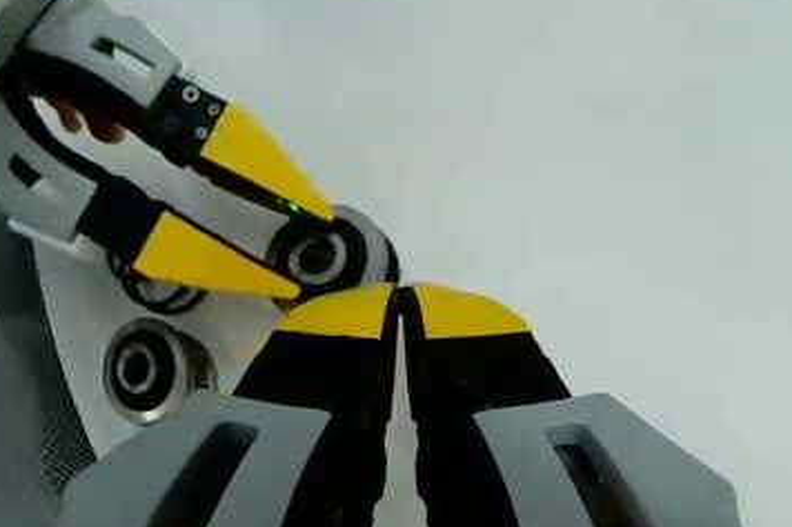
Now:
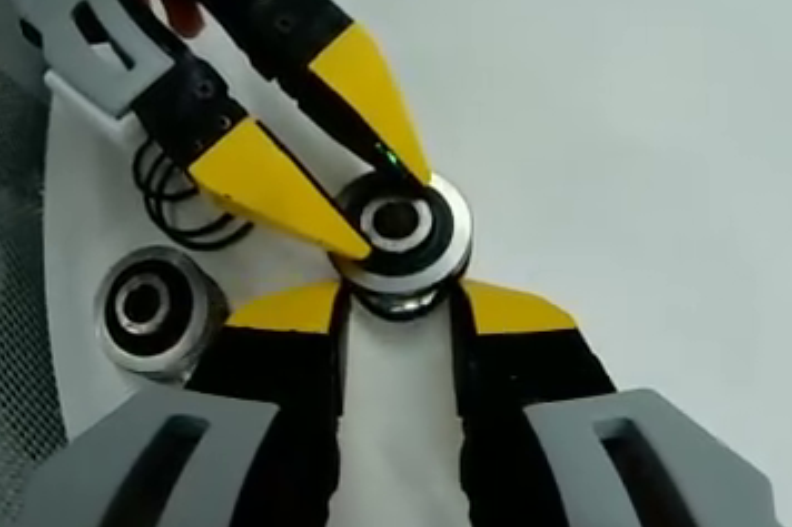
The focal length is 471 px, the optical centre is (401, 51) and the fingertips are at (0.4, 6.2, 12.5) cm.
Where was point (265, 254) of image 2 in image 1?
[223, 307]
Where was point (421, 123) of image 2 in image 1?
[312, 169]
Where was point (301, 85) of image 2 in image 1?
[204, 167]
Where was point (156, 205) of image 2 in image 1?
[133, 286]
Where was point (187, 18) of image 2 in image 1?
[108, 133]
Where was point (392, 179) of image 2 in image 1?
[303, 223]
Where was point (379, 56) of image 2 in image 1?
[258, 126]
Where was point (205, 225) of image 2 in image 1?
[172, 294]
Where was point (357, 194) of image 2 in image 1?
[281, 244]
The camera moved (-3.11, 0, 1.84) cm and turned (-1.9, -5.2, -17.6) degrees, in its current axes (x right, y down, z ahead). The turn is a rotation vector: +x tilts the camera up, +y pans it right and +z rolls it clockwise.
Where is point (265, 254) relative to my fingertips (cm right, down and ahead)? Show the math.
Match in image 1: (223, 307)
Lens distortion: too large to triangulate
Depth by eye ≈ 13.9 cm
Right of the camera ≈ -4.4 cm
Down from the camera ≈ 6.6 cm
Offset = (right, down, depth) - fingertips = (-4.4, 6.6, 13.9) - (0.4, 6.2, 12.5) = (-4.8, 0.4, 1.4) cm
If I closed now, would that point be between the fingertips? maybe
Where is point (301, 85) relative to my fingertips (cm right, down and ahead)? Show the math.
Match in image 1: (204, 167)
Lens distortion: too large to triangulate
Depth by eye ≈ 13.2 cm
Right of the camera = (x - centre x) × depth / focal length = (301 - 401) × 13.2 / 471 = -2.8 cm
Down from the camera = (y - centre y) × depth / focal length = (85 - 51) × 13.2 / 471 = 1.0 cm
Offset = (right, down, depth) - fingertips = (-2.8, 1.0, 13.2) - (0.4, 6.2, 12.5) = (-3.2, -5.2, 0.7) cm
If I closed now, would that point be between the fingertips? no
